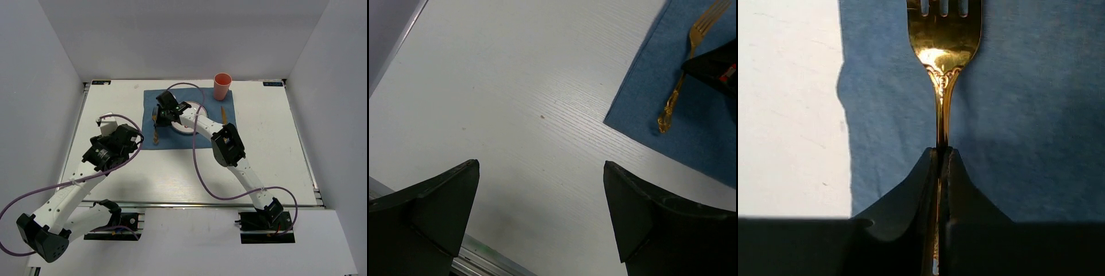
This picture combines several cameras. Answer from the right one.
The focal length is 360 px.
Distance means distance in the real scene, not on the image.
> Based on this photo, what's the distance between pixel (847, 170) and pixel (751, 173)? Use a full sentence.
The distance from pixel (847, 170) to pixel (751, 173) is 12.0 centimetres.
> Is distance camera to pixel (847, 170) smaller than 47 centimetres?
Yes
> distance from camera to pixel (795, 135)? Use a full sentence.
Seen from the camera, pixel (795, 135) lies at a depth of 24.5 centimetres.
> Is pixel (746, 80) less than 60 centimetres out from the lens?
Yes
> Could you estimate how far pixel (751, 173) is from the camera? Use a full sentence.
The z-distance from the camera to pixel (751, 173) is 30.3 centimetres.
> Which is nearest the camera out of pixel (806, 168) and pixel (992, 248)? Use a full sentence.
In this photo, of pixel (806, 168) and pixel (992, 248), the one closer to the camera is pixel (992, 248).
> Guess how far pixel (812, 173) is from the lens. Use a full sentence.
The distance from the camera to pixel (812, 173) is 24.9 centimetres.
